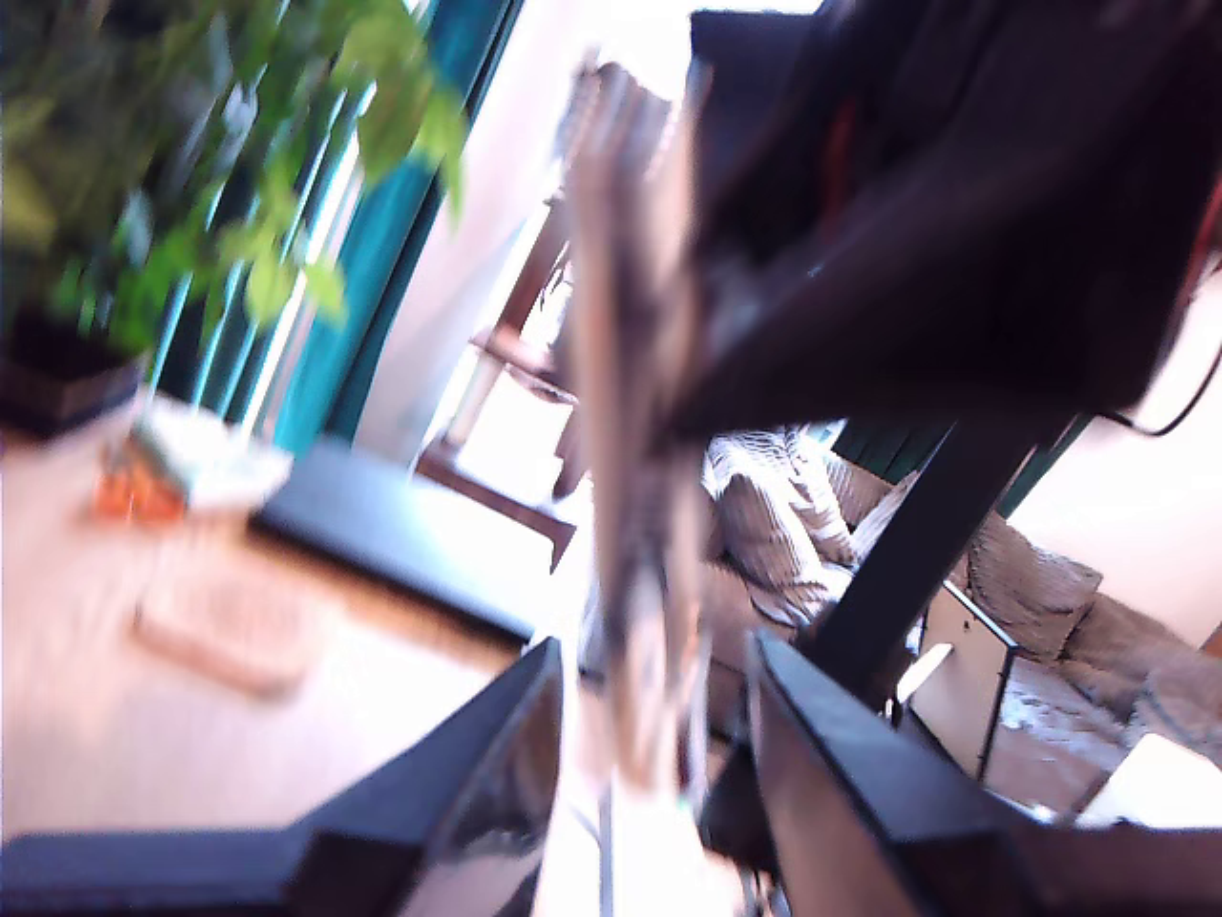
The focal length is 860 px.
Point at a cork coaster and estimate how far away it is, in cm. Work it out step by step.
Location: (243, 629)
Opposite edges: (150, 587), (315, 659)
Apparent span = sqrt((315 - 150)^2 + (659 - 587)^2) = 180 px
Actual span ≈ 10.2 cm
Depth = focal length * actual span / apparent span = 860 * 10.2 / 180 = 48.7 cm
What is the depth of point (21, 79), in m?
0.484
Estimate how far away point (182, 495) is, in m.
0.596
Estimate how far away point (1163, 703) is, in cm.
349.0
